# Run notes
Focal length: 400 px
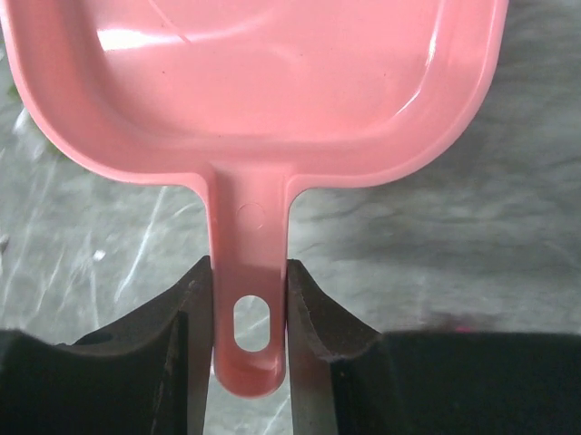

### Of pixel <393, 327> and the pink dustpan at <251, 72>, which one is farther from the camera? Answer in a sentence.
That would be pixel <393, 327>.

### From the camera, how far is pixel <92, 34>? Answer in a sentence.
I'd estimate 125 mm.

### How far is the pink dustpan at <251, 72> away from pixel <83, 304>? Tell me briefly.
About 215 mm, straight-line.

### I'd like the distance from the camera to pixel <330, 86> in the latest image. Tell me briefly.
Roughly 131 mm from the viewpoint.

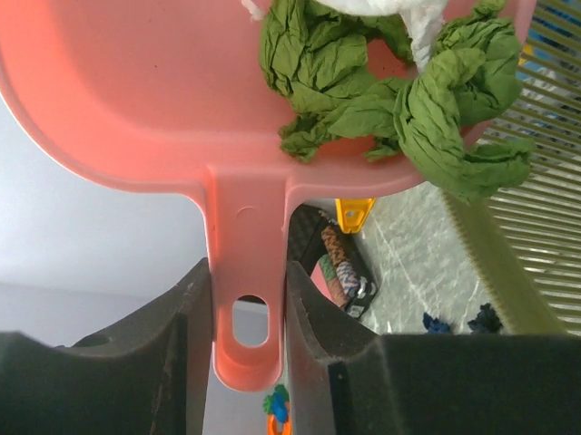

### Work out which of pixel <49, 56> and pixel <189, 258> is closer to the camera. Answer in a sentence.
Pixel <49, 56> is closer.

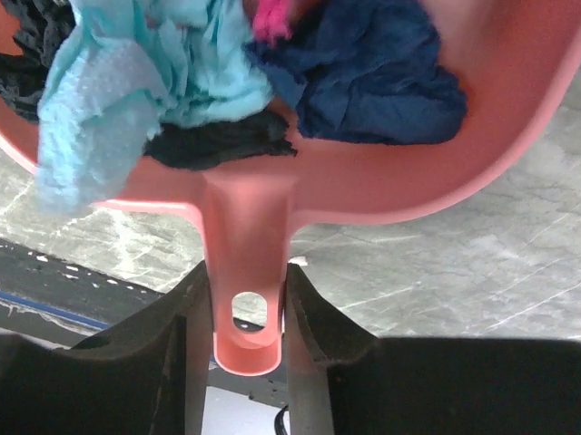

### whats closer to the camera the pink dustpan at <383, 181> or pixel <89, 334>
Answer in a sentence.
The pink dustpan at <383, 181> is nearer.

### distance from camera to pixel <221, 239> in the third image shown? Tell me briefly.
Depth: 121 mm.

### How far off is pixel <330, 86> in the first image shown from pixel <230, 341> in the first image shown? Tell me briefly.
93 mm

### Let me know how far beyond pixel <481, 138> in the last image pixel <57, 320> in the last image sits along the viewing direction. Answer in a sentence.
It's 150 mm farther away.

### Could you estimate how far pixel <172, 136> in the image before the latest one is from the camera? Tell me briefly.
Around 131 mm.

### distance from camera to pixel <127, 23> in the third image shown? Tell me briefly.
Around 83 mm.

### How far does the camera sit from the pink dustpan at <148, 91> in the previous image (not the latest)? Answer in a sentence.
It's about 127 mm away.

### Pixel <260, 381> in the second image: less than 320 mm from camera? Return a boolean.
True

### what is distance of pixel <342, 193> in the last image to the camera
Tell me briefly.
Depth: 112 mm.

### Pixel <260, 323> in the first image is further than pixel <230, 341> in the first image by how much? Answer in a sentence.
Pixel <260, 323> in the first image is farther by 99 mm.

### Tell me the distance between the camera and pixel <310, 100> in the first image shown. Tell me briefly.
132 mm from the camera.

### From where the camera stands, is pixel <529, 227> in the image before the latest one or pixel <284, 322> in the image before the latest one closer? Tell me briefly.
Pixel <284, 322> in the image before the latest one.

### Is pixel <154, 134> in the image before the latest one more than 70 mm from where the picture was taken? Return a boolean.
True

